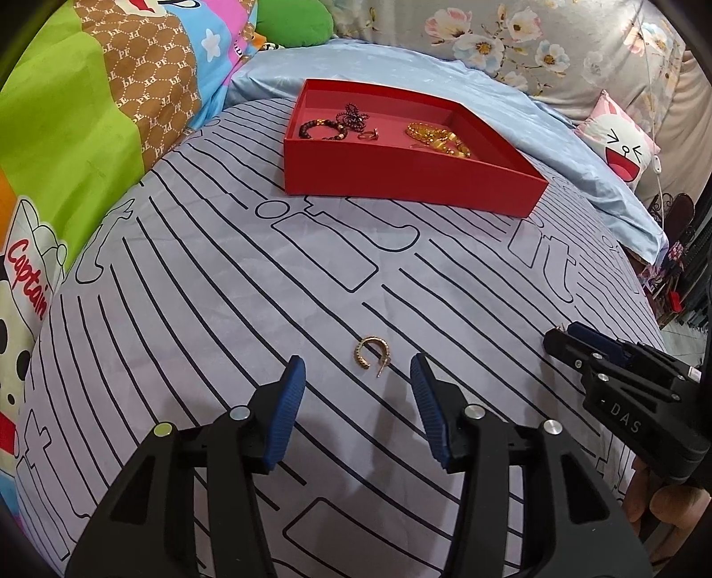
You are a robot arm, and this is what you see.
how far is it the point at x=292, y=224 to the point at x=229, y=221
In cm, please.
4.7 cm.
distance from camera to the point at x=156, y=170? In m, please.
0.205 m.
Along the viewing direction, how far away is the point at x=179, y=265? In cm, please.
14.9 cm.
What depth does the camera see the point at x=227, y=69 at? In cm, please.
31.6 cm.
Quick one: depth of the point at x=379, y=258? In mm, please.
176 mm.
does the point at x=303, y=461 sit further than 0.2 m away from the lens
No.
